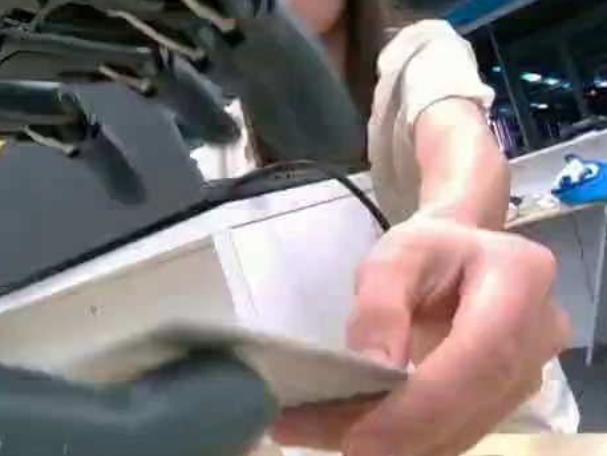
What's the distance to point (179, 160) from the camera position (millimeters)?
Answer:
Around 396 millimeters
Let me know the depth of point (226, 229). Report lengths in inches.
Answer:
Around 14.3 inches
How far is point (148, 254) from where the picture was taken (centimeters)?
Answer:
Around 39.9 centimeters
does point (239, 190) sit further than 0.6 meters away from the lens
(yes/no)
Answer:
No
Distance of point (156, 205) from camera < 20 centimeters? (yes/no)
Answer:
No
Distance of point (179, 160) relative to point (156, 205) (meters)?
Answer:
Around 0.037 meters
